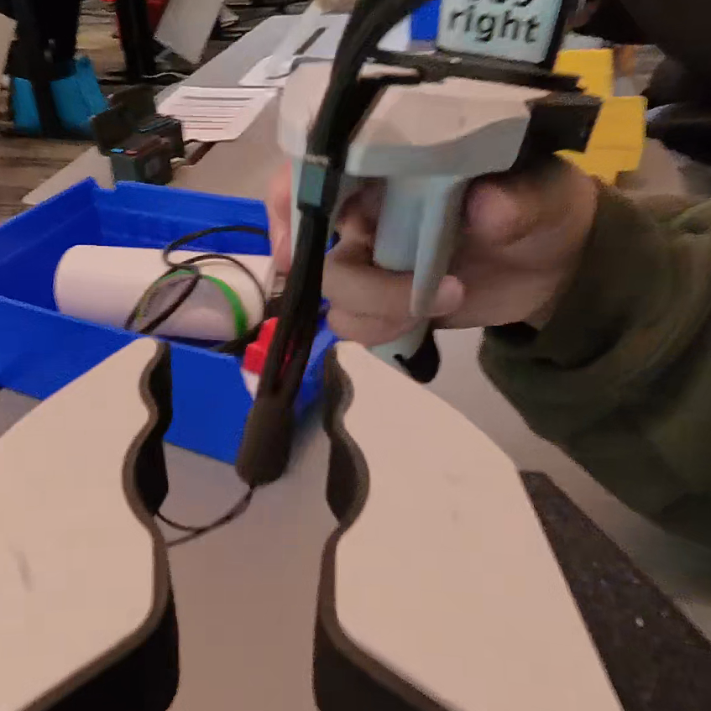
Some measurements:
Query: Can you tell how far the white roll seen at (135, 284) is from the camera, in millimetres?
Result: about 534 mm
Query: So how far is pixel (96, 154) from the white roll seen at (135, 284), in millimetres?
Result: about 515 mm
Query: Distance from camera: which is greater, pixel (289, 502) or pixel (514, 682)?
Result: pixel (289, 502)
